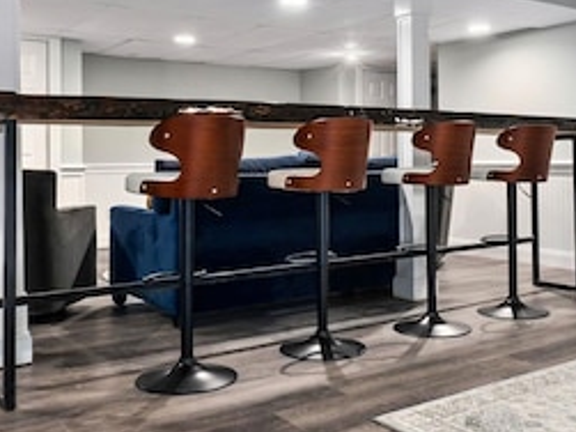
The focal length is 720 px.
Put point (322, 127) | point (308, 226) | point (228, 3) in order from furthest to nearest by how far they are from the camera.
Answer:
1. point (228, 3)
2. point (308, 226)
3. point (322, 127)

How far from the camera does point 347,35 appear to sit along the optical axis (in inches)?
282

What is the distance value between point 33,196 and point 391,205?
2.39m

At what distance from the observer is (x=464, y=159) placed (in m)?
3.83

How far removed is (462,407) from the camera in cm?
274

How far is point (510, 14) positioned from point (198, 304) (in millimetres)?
3539

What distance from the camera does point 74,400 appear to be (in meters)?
2.98

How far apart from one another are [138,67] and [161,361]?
5.82 m

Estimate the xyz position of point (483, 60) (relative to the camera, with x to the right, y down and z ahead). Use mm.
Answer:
(1976, -1568, 7099)

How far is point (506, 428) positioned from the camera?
253 centimetres

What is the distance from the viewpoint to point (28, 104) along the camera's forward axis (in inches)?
106

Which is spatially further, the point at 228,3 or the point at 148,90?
the point at 148,90

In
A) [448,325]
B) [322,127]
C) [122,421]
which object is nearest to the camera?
[122,421]

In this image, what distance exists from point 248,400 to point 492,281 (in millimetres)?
3176

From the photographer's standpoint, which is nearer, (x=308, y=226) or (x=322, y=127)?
(x=322, y=127)

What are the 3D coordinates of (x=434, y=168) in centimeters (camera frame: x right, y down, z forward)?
(79, -26, 382)

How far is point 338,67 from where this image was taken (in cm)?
934

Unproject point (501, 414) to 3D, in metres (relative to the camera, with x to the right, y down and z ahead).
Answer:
(0.79, 0.72, 2.66)

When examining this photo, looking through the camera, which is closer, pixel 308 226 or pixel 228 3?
pixel 308 226

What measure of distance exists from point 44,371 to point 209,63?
20.5ft

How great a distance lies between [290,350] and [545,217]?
3.82m

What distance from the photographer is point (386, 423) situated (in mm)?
2605

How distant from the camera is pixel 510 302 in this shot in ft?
14.0
